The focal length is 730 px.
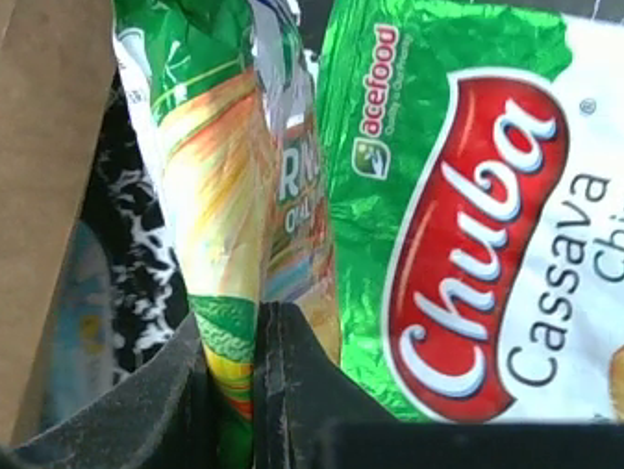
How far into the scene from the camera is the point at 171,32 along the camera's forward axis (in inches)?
3.99

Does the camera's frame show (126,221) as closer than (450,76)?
No

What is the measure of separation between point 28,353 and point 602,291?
0.725 feet

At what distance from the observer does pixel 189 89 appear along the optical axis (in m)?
0.102

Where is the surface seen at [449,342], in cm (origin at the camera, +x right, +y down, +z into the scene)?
(5.5, 4.3, 29.7)

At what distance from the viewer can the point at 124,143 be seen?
380mm

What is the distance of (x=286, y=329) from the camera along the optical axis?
0.403 feet

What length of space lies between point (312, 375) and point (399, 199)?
0.206m

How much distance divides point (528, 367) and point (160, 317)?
0.614ft

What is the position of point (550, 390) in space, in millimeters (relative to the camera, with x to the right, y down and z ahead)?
(89, 58, 275)

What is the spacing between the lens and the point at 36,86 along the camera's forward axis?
295 mm

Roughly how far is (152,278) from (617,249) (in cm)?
22.4

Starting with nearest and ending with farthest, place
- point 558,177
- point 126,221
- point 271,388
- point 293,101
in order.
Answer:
point 271,388 < point 293,101 < point 558,177 < point 126,221

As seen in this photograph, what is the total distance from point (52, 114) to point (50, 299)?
78 mm

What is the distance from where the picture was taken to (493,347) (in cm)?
28.6

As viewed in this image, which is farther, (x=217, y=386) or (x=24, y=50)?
(x=24, y=50)

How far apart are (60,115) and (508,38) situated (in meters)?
0.185

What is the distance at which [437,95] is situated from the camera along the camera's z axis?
0.286m

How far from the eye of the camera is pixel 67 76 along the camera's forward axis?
31.1cm

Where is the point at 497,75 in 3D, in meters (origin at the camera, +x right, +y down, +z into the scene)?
(0.069, -0.060, 0.276)

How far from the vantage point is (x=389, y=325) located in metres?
0.310

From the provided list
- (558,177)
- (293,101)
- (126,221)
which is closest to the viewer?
(293,101)

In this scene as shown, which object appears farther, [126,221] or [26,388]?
[126,221]
